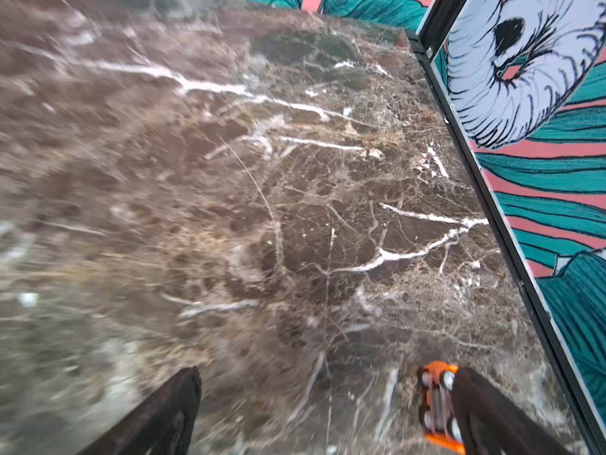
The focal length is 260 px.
Give me the range from the camera to the spot at (331, 267).
Options: 40 cm | 20 cm
20 cm

Give me the range from the camera to the spot at (144, 193).
Options: 20 cm | 32 cm
20 cm

Give me the range from the camera to the spot at (103, 156).
Options: 10 cm | 21 cm
21 cm

Give me the range from the camera to the spot at (186, 277).
Options: 10 cm | 34 cm | 18 cm | 63 cm
18 cm

